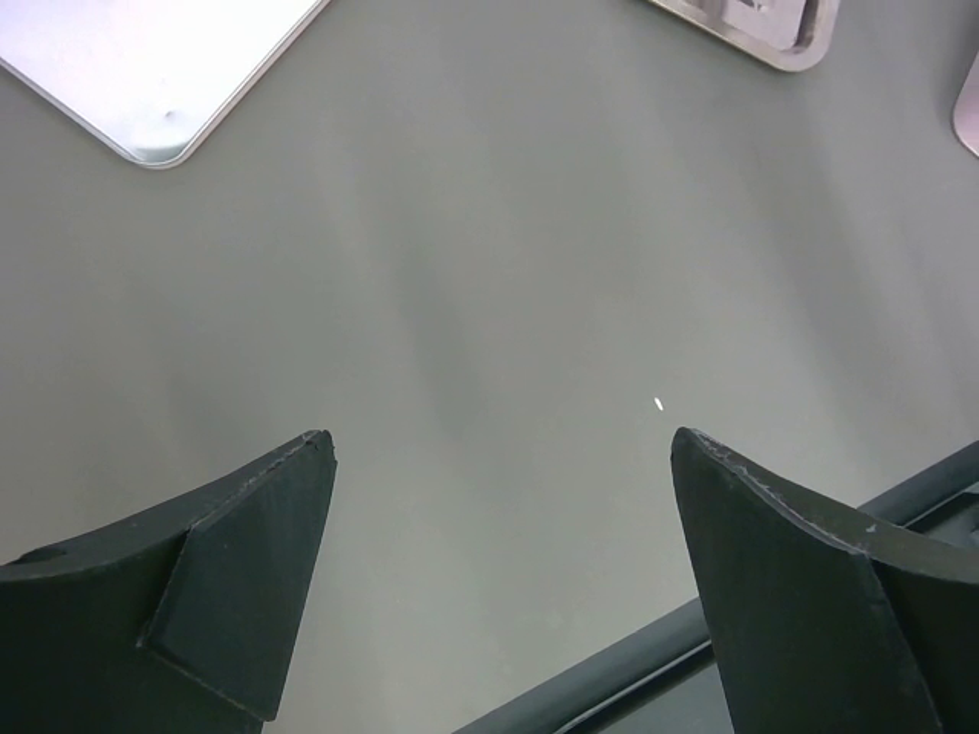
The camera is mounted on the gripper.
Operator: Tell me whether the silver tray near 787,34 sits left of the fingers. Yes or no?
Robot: no
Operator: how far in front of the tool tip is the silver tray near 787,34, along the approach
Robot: The silver tray near 787,34 is 13.8in ahead.
